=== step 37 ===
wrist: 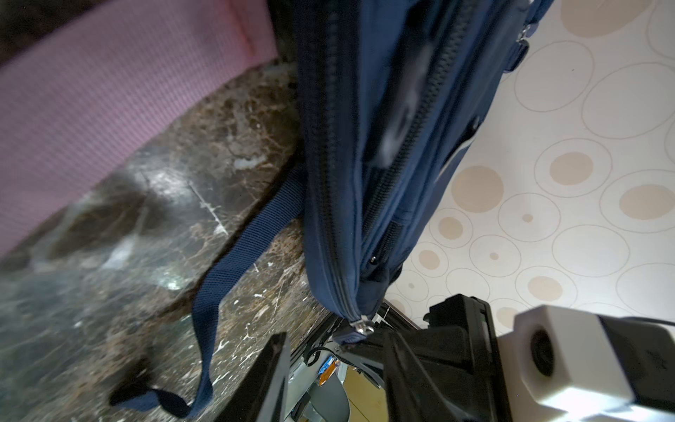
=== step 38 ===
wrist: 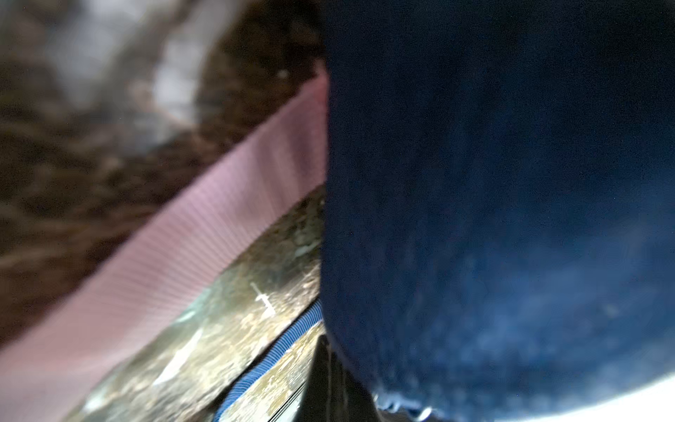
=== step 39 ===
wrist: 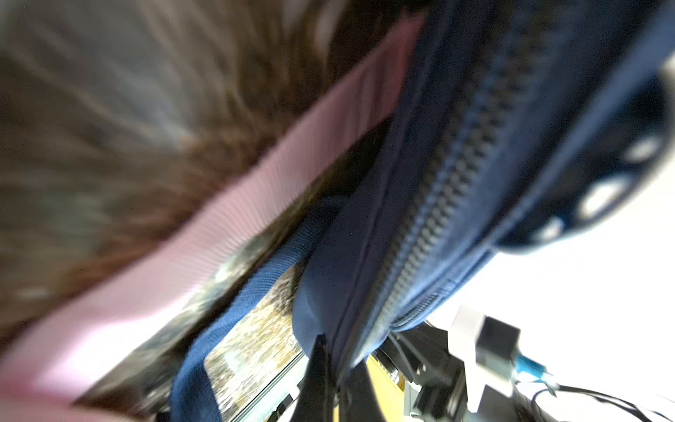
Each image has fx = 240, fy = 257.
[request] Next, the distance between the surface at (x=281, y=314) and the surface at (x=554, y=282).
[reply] 65.4 cm
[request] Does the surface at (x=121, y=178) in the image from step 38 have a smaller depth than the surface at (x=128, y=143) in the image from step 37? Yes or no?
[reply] yes
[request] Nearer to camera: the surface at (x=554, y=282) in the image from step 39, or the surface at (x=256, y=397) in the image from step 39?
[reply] the surface at (x=256, y=397) in the image from step 39
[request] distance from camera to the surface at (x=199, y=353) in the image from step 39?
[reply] 9.1 cm
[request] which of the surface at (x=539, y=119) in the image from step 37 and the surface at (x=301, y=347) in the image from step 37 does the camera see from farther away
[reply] the surface at (x=539, y=119) in the image from step 37
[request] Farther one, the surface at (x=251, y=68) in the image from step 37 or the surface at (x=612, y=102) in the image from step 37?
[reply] the surface at (x=612, y=102) in the image from step 37
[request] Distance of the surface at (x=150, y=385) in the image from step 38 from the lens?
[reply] 6.6 cm
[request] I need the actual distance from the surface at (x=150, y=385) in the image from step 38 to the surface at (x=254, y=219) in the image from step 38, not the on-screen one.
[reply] 5.7 cm
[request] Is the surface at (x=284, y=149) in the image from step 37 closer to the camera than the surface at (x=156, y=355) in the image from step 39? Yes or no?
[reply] no
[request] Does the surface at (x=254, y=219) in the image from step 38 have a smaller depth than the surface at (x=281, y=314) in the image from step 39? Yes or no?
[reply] yes
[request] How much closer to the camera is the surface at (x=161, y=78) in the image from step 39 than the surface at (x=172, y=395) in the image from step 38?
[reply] 4.5 cm
